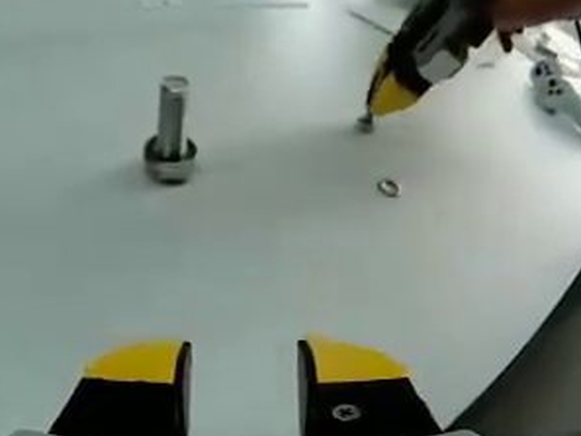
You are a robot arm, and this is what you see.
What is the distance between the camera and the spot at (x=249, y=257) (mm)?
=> 240
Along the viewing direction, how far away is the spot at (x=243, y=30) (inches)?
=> 19.7
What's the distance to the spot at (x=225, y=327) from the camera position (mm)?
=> 203
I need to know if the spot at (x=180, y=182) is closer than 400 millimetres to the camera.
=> Yep
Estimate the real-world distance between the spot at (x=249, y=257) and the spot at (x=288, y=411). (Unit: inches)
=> 3.7
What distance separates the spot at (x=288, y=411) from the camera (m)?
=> 0.179
